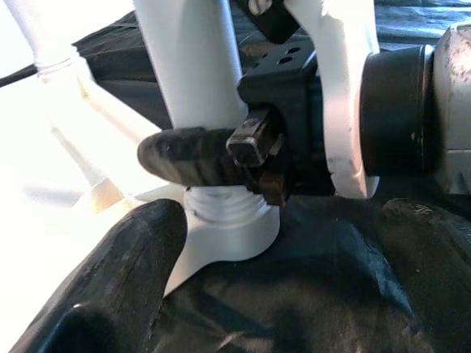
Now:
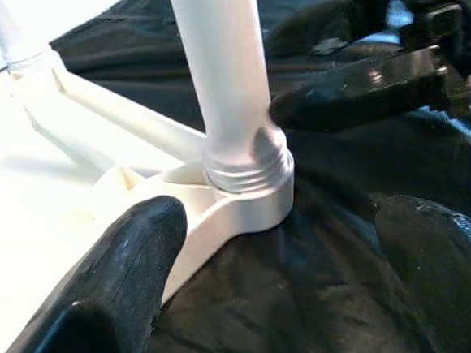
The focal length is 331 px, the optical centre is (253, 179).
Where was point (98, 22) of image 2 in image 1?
[109, 27]
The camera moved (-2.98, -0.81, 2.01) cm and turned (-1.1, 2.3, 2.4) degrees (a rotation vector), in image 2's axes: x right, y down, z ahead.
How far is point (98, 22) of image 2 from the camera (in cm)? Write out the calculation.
In image 1: (109, 27)
Lens distortion: small
With the camera's turn undone = (109, 27) rotated by (1.1, -2.3, -2.4) degrees = (85, 23)
Disparity in x = 85 - 98 = -13 px
Pixels from centre = 85 - 253 = -168 px
Depth = (focal length * move right - pixels from centre * move ahead) / disparity = (331 * (-2.98) - (-168) * 2.01) / (-13) = (-986.38 - (-337.68)) / (-13) = -648.7 / (-13) = 49.9 cm
